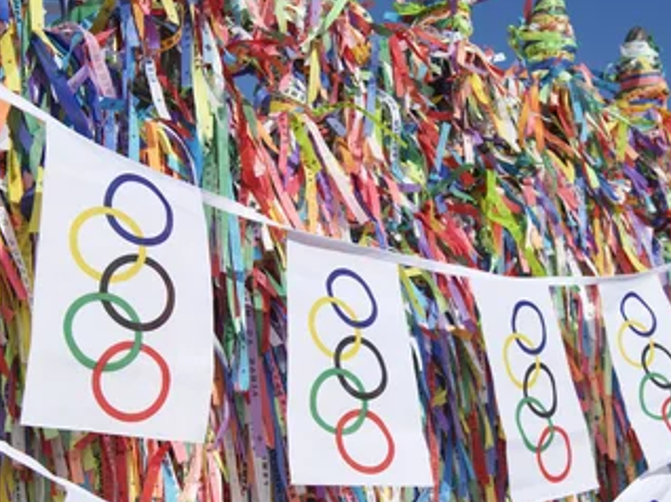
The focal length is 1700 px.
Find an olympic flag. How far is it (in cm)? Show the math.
Pixel: (119, 300)
Edge pixels: (102, 148), (131, 435)
Apparent size = sqrt((131 - 102)^2 + (435 - 148)^2) = 288 px
Real size ≈ 21.0 cm
Depth = focal length * real size / apparent size = 1700 * 21.0 / 288 = 124.0 cm
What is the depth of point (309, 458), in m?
1.317
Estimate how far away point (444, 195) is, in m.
1.632
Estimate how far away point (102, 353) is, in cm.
122.4
